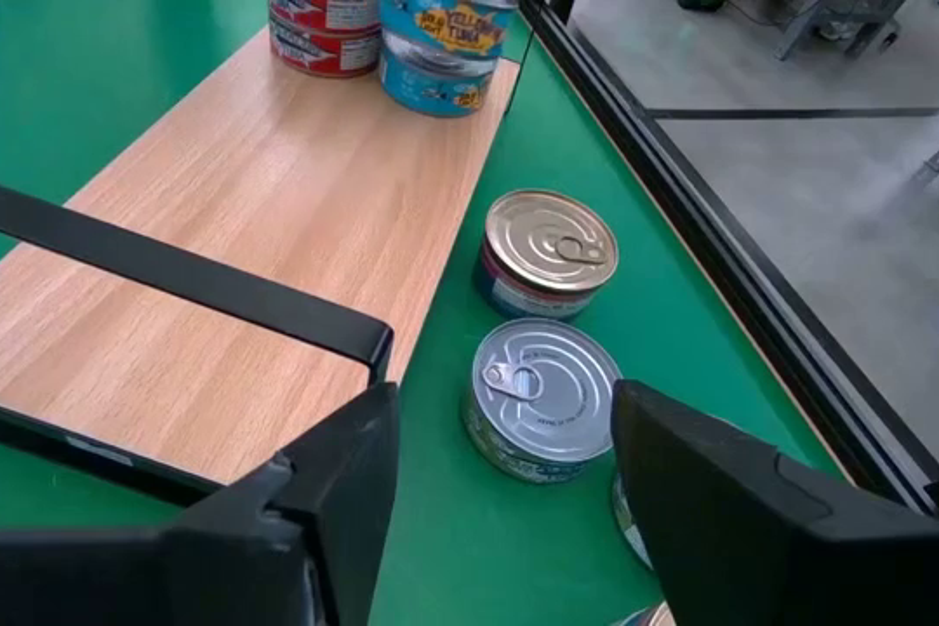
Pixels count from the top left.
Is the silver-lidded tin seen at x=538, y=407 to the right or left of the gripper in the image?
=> right
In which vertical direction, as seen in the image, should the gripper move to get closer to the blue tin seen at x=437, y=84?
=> up
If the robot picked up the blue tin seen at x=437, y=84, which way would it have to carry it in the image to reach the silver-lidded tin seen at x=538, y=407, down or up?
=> down
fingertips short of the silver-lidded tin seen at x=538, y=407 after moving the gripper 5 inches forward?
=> yes
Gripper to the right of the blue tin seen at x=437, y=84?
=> yes
